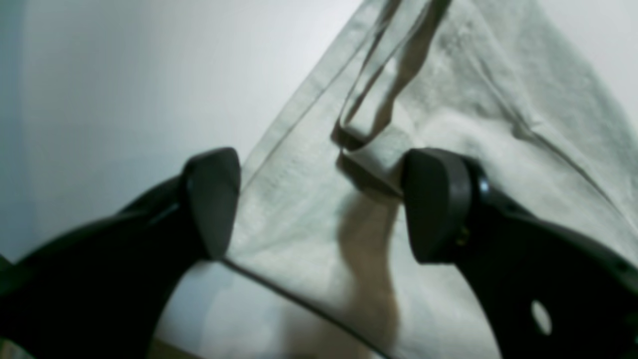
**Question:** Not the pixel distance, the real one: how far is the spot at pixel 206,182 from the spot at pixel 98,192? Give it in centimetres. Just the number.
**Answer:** 6.7

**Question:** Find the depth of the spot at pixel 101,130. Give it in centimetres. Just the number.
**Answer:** 10.6

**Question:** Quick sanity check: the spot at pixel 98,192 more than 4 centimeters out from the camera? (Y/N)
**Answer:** Y

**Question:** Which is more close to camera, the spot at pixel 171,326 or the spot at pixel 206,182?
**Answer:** spot at pixel 206,182

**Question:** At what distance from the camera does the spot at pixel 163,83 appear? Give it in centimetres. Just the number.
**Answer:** 10.9

